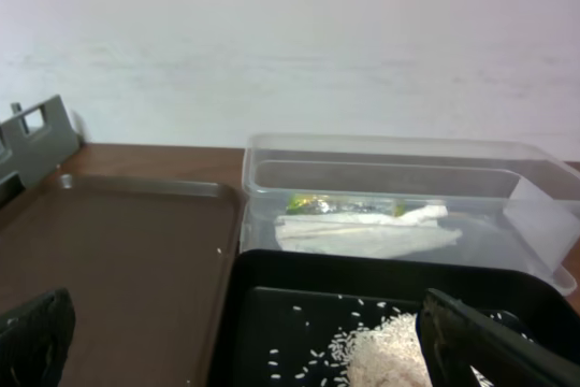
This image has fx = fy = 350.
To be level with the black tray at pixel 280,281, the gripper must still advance 19.7 cm.
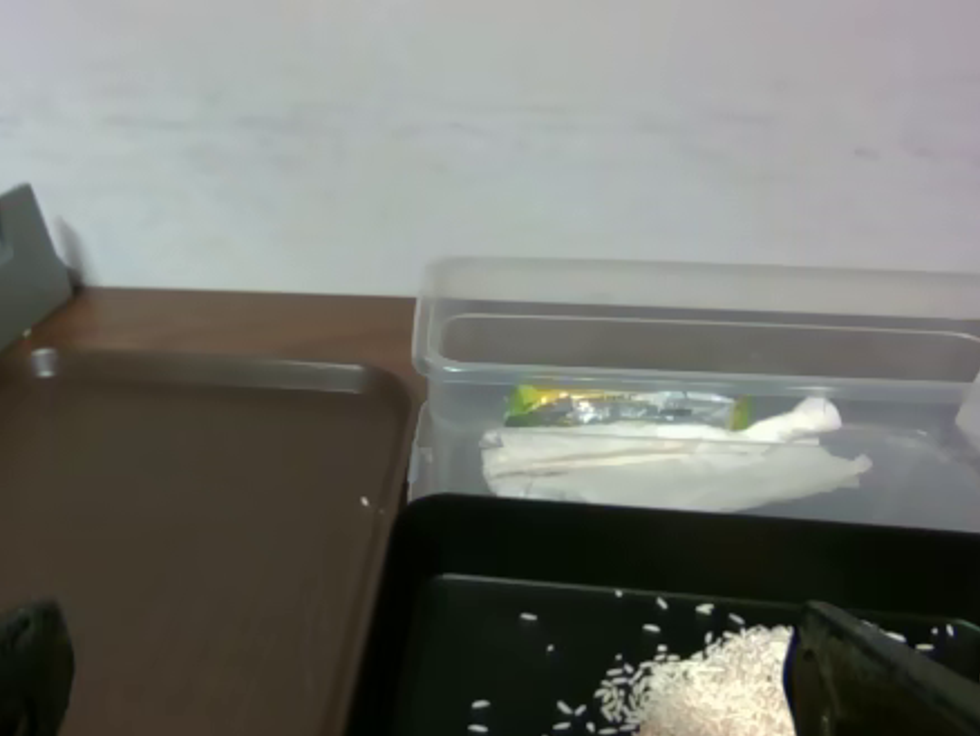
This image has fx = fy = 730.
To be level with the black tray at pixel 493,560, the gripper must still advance 20.0 cm.
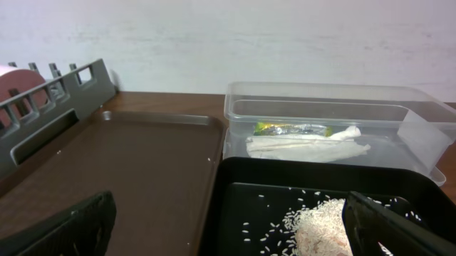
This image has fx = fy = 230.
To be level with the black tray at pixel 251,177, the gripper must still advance 20.0 cm.
